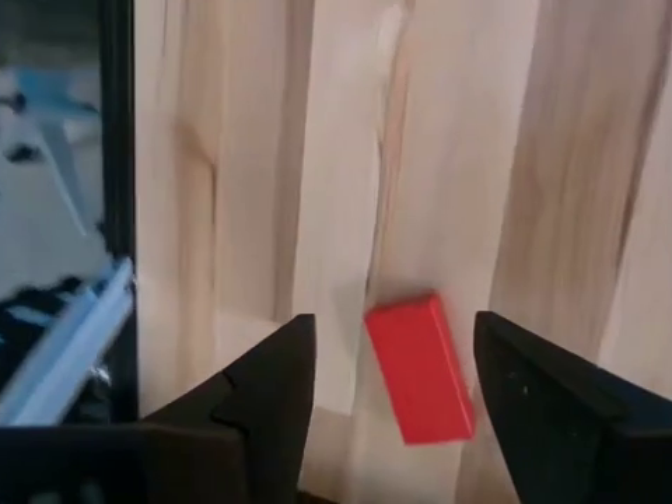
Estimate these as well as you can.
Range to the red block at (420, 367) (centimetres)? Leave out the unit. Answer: 19.3
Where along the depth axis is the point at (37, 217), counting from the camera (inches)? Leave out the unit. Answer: 11.0
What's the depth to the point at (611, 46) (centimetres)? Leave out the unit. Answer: 15.9
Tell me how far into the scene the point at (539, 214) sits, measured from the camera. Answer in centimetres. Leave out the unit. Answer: 18.0
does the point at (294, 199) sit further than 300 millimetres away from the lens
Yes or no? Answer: no
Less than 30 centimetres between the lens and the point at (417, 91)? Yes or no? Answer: yes
